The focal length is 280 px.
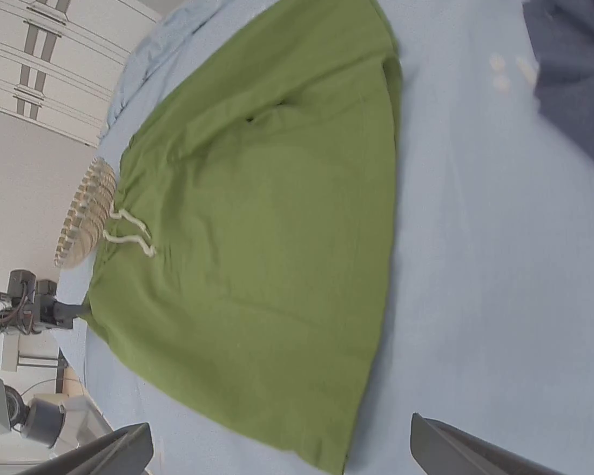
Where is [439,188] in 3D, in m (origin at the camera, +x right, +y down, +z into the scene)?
(0.076, -0.028, 0.143)

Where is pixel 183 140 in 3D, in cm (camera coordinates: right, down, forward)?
(-12.7, -11.4, 30.3)

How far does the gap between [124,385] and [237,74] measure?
415 millimetres

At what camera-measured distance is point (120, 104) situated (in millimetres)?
973

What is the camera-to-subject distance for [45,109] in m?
1.592

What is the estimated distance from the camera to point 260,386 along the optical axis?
15.7 centimetres

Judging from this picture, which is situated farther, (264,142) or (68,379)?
(68,379)

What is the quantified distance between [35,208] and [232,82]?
3.360m

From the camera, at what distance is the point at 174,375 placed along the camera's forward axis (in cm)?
19.8

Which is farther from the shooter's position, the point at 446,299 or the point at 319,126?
the point at 319,126

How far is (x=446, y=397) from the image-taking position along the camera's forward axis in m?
0.105

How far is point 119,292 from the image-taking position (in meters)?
0.332

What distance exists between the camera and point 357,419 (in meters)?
0.124

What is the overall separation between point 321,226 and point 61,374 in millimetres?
3956

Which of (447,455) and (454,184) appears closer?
(447,455)

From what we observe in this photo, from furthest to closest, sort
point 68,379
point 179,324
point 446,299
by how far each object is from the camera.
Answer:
point 68,379, point 179,324, point 446,299

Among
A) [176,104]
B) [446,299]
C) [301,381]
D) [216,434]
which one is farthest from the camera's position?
[176,104]

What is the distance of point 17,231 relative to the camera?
2.154 metres

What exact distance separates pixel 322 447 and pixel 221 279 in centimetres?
15.3

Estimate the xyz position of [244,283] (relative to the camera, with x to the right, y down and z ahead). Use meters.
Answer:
(-0.040, 0.034, 0.209)

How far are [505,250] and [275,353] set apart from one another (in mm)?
139

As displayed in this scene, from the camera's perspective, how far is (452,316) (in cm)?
11.8

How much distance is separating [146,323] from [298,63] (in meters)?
0.301
